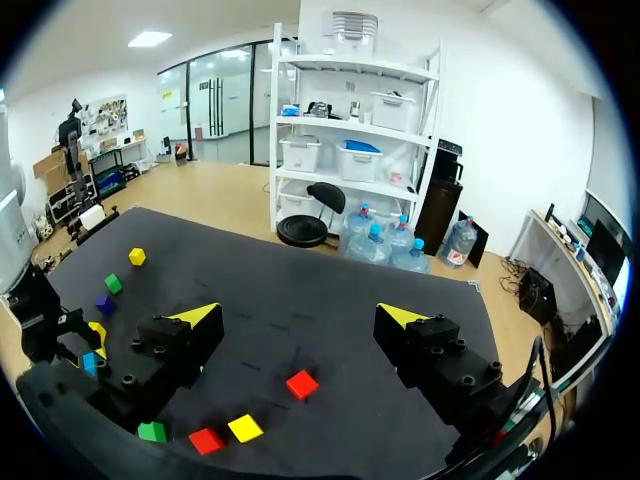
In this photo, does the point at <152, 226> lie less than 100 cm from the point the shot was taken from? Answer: yep
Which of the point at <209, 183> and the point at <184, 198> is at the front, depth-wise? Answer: the point at <184, 198>
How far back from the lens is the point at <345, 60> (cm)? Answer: 103 cm
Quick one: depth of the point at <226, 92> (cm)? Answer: 285 cm
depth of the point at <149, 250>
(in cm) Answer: 44 cm
